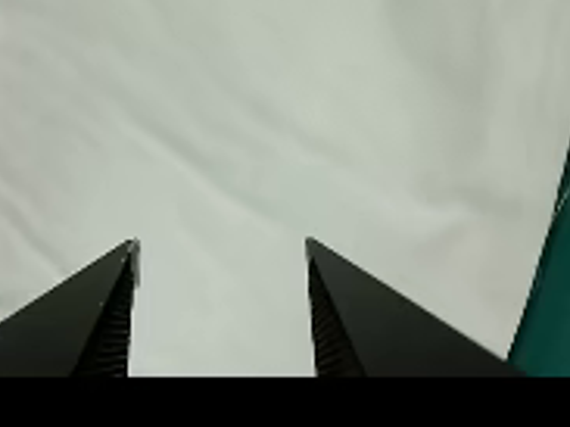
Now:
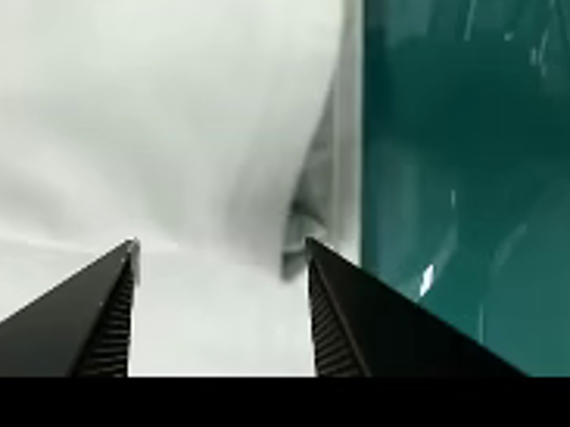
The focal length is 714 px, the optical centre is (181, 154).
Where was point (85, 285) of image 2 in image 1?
on the gripper
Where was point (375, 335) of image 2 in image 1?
on the gripper
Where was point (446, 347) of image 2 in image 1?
on the gripper
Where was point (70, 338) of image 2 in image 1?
on the gripper
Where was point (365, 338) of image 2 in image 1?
on the gripper
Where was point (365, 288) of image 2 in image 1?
on the gripper
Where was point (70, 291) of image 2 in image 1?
on the gripper
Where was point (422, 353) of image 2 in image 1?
on the gripper
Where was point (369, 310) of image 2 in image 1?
on the gripper
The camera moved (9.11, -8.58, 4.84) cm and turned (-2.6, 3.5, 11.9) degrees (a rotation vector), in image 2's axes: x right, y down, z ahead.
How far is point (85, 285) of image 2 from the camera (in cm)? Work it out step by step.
Same point in image 1: it moves with the camera, so can't triangulate
Estimated depth ≈ 13.9 cm
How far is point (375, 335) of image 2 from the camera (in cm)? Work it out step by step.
Same point in image 1: it moves with the camera, so can't triangulate
Estimated depth ≈ 11.7 cm
